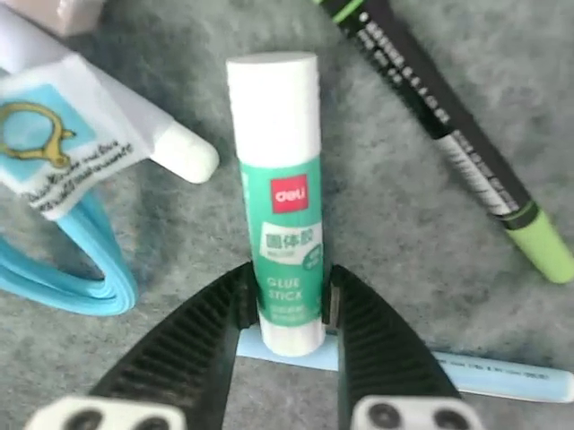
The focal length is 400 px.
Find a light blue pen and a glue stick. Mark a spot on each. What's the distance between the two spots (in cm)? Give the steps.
Light blue pen: at (502, 381), depth: about 13.7 cm
Glue stick: at (278, 179), depth: about 10.0 cm
Offset across the image: about 9.9 cm
Depth offset = 13.7 - 10.0 = 3.7 cm
Distance = sqrt(offset across the image^2 + depth offset^2) = sqrt(9.9^2 + 3.7^2) = 10.6 cm
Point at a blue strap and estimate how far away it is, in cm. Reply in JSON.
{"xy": [111, 288], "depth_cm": 12.3}
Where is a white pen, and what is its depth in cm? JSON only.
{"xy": [179, 152], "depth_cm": 10.4}
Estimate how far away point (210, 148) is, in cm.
10.7
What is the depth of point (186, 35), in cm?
10.0
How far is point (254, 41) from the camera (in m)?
0.100
